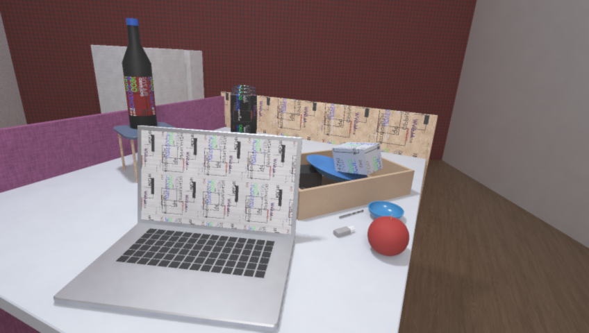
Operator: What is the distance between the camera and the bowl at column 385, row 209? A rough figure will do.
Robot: 80 cm.
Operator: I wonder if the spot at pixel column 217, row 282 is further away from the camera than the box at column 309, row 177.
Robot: no
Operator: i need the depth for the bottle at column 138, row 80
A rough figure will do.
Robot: Close to 88 cm.
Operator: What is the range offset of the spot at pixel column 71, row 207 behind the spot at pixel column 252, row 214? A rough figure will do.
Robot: Something like 10 cm.
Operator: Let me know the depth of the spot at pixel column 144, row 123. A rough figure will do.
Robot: Roughly 93 cm.
